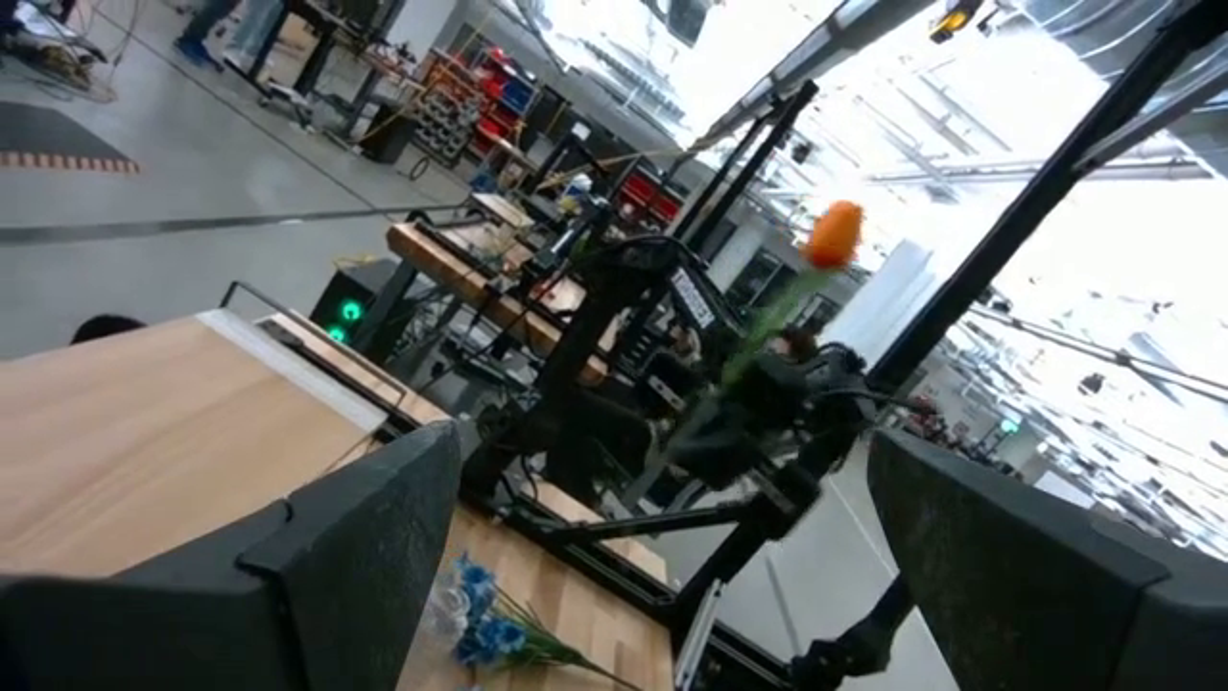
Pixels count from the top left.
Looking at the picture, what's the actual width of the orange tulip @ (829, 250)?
29 mm
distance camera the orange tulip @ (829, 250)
381 mm
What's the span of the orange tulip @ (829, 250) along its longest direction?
42 mm
